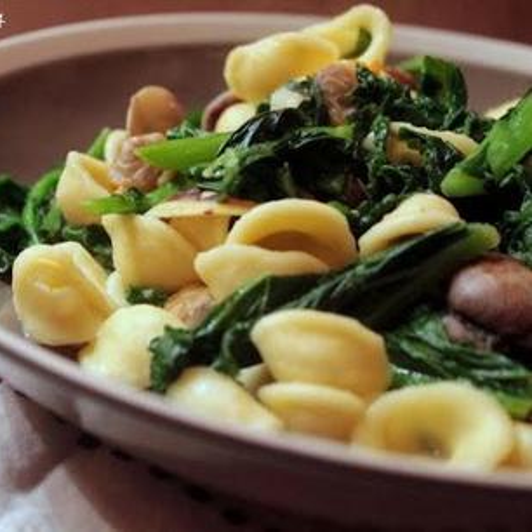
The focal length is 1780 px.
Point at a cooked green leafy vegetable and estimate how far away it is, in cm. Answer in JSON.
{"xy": [320, 294], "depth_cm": 27.7}
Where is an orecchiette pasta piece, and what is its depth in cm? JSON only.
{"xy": [438, 425], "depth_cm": 26.1}
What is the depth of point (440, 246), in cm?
28.0
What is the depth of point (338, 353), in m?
0.26
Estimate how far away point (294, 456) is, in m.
0.23
